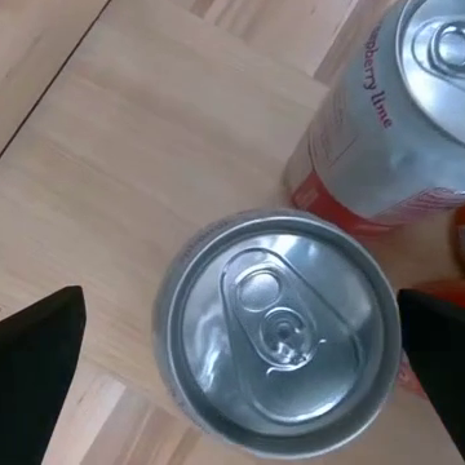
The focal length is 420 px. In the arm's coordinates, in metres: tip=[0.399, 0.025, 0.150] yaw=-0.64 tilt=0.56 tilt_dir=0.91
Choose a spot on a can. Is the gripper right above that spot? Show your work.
Can: pixel (278, 324)
Spot straight below the gripper: (251, 303)
Gap right in the picture ≈ 0.005 m
Gap up in the picture ≈ -0.005 m
Picture right, in the arm's axes = (cos(yaw), sin(yaw)) = (cos(-0.64), sin(-0.64)) = (0.802, -0.597)
Picture up, in the arm's axes = (-sin(yaw), cos(yaw)) = (0.597, 0.802)
Move = gap right × picture right + gap up × picture up = 0.005 × (0.802, -0.597) + (-0.005) × (0.597, 0.802) = (0.001, -0.007) m
Goal = tip + move = (0.399, 0.025) + (0.001, -0.007) = (0.400, 0.018) m
Length of the move = √(0.001² + (-0.007)²) = 0.007 m
Lined up (within 0.02 m)? 0.007 < 0.02, so yes
